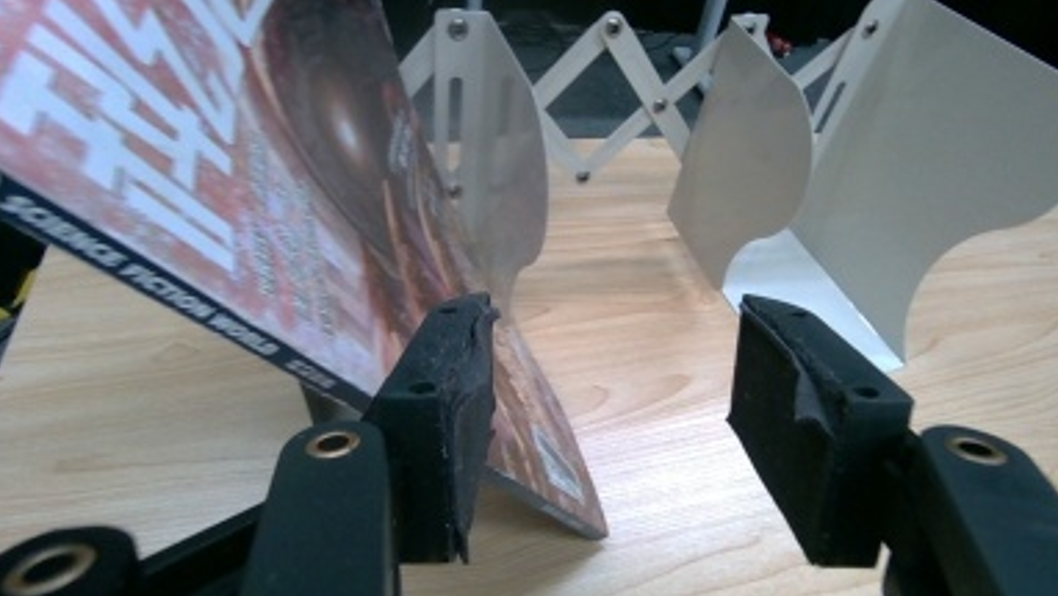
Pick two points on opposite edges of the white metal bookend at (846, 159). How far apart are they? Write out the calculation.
Actual size ≈ 16.1 cm
Opposite edges: (714, 84), (976, 233)
Size in the image = √((976 − 714)² + (233 − 84)²) = 301 px
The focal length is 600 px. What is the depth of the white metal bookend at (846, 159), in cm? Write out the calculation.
Depth = focal length × actual size ÷ size in the image = 600 × 16.1 ÷ 301 = 32.1 cm
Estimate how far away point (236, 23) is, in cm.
16.0
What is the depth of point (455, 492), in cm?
7.5
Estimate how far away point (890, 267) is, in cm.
36.9
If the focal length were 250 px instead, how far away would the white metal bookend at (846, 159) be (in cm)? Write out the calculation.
Depth = focal length × actual size ÷ size in the image = 250 × 16.1 ÷ 301 = 13.4 cm
